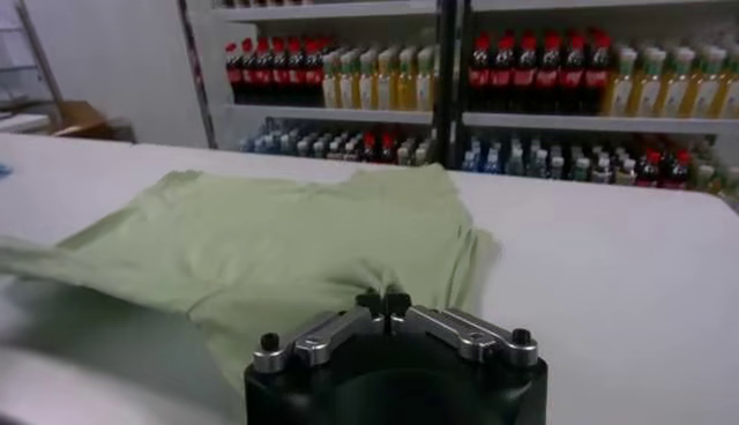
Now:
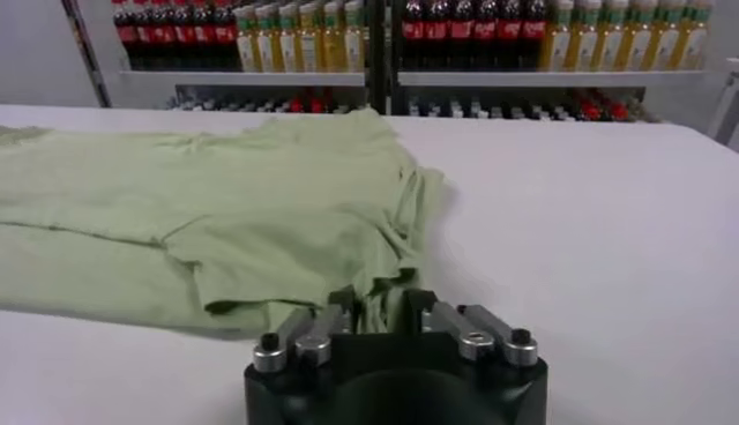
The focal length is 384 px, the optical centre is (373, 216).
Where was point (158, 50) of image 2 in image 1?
[258, 89]
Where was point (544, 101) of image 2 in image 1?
[605, 140]
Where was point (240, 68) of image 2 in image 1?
[323, 105]
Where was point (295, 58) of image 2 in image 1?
[371, 98]
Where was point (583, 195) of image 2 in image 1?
[600, 256]
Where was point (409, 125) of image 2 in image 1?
[470, 181]
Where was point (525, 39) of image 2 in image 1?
[586, 87]
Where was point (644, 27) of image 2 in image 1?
[711, 77]
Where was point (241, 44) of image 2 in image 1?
[326, 85]
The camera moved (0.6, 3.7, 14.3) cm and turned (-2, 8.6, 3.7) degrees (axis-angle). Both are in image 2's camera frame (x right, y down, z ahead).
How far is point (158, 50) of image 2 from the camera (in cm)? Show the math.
Same point in image 1: (258, 89)
Lens distortion: small
Without the rotation = (258, 89) rotated by (2, -8.6, -3.7) degrees = (181, 76)
Parallax in y = 76 − 50 = 26 px
Pixels from centre = 76 − 216 = -140 px
Depth = (focal length × move down − pixels from centre × move ahead) / parallax = (384 × 3.7 − (-140) × 14.3) / 26 = (1420.8 − (-2002)) / 26 = 3422.8 / 26 = 131.6 cm
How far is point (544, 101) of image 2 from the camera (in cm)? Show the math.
Same point in image 1: (605, 140)
Lens distortion: small
Without the rotation = (605, 140) rotated by (2, -8.6, -3.7) degrees = (529, 120)
Parallax in y = 120 − 101 = 19 px
Pixels from centre = 120 − 216 = -96 px
Depth = (focal length × move down − pixels from centre × move ahead) / parallax = (384 × 3.7 − (-96) × 14.3) / 19 = (1420.8 − (-1372.8)) / 19 = 2793.6 / 19 = 147.0 cm
